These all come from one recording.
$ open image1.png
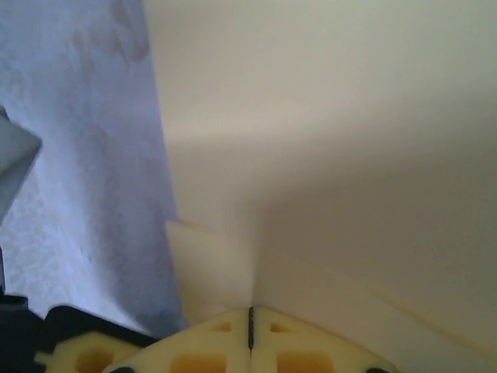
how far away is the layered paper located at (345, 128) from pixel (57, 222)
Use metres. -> 0.200
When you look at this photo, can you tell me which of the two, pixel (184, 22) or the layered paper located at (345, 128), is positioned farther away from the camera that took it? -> pixel (184, 22)
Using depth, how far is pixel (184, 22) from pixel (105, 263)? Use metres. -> 0.121
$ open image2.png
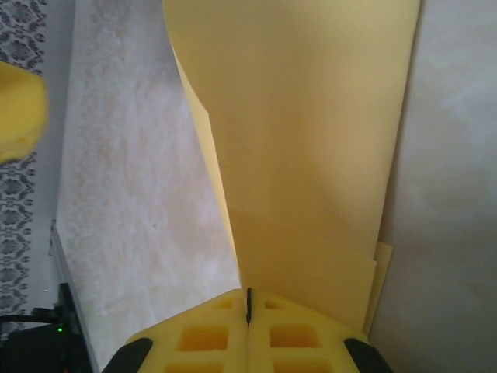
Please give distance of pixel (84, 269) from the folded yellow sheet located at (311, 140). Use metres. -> 0.352
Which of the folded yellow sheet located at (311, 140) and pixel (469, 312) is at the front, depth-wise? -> pixel (469, 312)
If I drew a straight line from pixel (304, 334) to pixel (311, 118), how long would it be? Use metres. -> 0.058
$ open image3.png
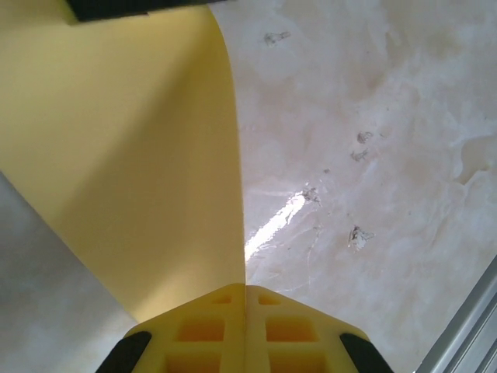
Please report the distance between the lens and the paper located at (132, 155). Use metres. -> 0.122
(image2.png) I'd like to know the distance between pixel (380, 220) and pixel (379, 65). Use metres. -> 0.039
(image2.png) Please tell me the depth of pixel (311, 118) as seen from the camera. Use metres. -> 0.090
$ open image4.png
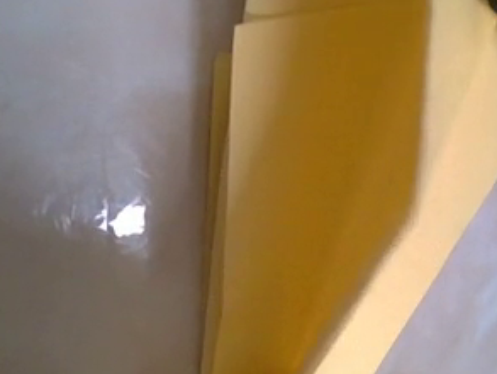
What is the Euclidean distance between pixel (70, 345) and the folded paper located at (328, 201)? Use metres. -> 0.031
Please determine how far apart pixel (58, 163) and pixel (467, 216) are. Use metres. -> 0.079
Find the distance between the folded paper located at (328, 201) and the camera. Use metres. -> 0.073
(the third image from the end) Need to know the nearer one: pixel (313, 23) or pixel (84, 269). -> pixel (313, 23)
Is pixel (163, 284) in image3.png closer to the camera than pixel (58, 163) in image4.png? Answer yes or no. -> no
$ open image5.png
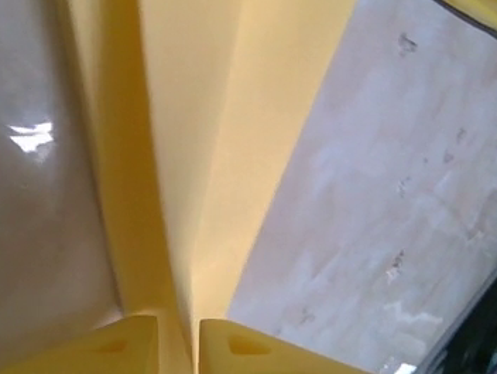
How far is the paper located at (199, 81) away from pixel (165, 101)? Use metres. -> 0.006
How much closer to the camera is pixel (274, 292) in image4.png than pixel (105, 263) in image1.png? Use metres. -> 0.094
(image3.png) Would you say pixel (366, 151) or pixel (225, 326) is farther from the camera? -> pixel (366, 151)
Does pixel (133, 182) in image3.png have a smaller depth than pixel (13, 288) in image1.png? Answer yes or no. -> yes
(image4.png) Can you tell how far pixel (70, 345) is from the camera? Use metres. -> 0.069
